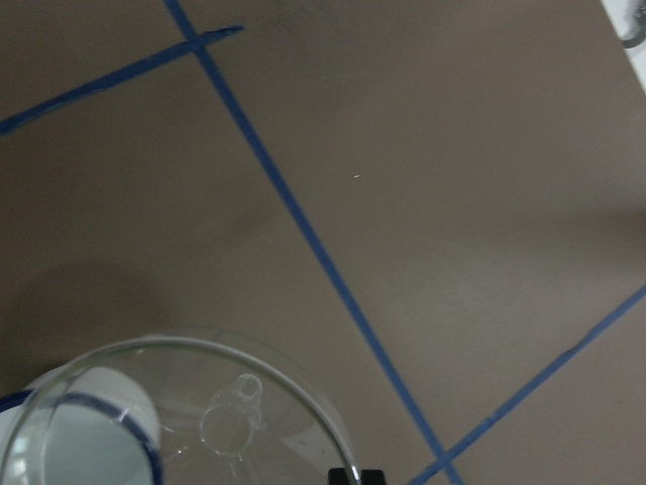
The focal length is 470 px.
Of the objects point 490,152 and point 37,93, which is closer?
point 37,93

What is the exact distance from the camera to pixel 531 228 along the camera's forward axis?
446 millimetres

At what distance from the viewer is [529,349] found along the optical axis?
0.441 metres

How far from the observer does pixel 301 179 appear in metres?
0.383

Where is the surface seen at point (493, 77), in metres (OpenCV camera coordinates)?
(0.159, -0.156, 0.437)

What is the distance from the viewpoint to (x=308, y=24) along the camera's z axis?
38.8 centimetres

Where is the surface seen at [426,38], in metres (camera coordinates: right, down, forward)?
(0.093, -0.184, 0.419)

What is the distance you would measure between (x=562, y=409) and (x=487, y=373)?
94 mm

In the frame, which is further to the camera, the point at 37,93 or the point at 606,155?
the point at 606,155

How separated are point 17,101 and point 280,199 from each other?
0.197m

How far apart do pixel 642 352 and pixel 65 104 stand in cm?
57.4

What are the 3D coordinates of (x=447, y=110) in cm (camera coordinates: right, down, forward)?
(11.2, -12.1, 42.3)

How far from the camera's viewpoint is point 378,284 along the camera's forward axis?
0.400 meters

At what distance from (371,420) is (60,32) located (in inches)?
15.09

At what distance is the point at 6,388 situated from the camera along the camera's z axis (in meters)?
0.320

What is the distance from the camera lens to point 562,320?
453 mm

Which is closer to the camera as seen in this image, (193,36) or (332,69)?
(193,36)

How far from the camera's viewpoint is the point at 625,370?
473 millimetres

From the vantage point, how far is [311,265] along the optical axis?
1.259ft

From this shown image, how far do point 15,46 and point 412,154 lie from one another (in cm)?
31.2

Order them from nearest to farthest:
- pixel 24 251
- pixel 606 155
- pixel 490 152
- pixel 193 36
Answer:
1. pixel 24 251
2. pixel 193 36
3. pixel 490 152
4. pixel 606 155

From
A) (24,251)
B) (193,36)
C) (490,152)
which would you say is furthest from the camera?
(490,152)

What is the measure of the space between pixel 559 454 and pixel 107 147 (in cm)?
48.3
